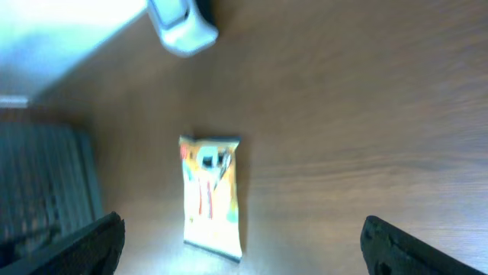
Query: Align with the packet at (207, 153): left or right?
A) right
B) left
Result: B
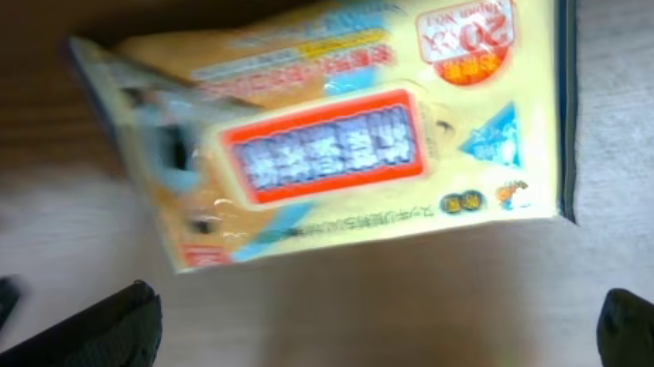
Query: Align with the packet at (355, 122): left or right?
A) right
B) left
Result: B
